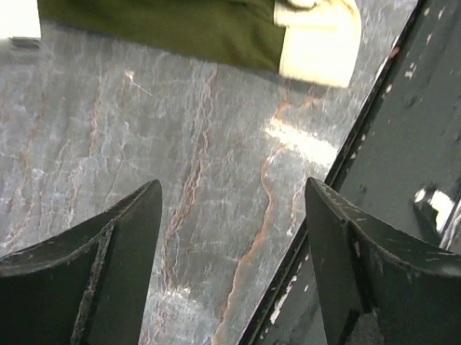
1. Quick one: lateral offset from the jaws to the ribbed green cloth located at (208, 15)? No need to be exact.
14 mm left
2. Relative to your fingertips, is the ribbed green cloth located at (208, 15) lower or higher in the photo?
higher
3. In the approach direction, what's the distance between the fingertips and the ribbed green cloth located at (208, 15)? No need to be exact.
approximately 100 mm
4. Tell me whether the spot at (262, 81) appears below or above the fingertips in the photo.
above
